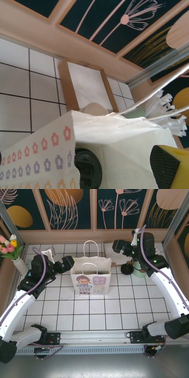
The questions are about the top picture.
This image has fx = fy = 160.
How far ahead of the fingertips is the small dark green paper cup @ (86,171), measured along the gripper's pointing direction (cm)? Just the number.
14
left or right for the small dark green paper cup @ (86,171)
right
